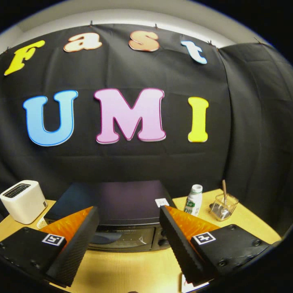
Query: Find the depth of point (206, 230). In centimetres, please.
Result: The camera is 7.7 cm from point (206, 230).
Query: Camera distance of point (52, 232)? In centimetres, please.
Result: 6.2 cm or so.
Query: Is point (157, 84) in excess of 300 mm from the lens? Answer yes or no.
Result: yes
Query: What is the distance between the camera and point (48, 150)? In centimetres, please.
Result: About 55.2 cm.
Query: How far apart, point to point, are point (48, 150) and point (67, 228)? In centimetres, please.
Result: Just about 64.9 cm.
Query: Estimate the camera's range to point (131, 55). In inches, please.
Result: About 24.6 in from the camera.
